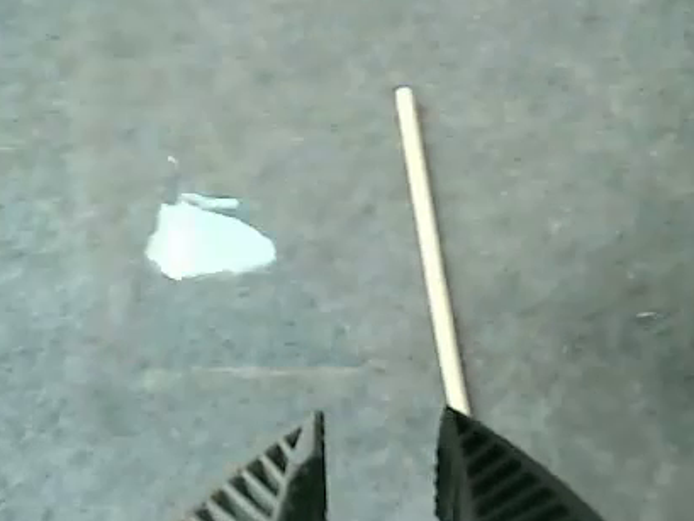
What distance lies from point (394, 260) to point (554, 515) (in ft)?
0.543

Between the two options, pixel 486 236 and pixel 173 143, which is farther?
pixel 173 143

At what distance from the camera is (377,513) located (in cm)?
23.7

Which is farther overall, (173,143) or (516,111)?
(173,143)

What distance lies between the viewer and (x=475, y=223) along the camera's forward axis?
253mm

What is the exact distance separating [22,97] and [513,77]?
0.195 meters

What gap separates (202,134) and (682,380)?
0.616 ft

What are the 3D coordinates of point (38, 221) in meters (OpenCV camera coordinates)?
(-0.118, -0.015, 0.303)

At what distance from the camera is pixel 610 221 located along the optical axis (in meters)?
0.241

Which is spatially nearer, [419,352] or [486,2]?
[419,352]

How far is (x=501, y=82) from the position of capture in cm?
26.5

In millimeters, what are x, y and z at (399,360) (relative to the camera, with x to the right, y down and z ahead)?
(17, 33, 248)

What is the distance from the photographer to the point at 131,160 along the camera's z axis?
0.298 meters

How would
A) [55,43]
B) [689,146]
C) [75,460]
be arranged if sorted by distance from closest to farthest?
[689,146] < [75,460] < [55,43]

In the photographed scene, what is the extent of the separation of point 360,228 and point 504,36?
83mm

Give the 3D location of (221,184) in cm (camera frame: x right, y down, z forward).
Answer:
(-4.6, -2.8, 28.4)

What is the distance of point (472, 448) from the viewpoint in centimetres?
11.4

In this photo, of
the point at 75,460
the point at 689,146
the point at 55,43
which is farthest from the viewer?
the point at 55,43

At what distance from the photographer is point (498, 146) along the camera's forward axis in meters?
0.258

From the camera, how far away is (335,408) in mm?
250

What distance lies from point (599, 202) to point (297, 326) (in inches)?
4.23

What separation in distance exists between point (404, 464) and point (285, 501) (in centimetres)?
14.2

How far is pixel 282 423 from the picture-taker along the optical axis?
0.833 ft
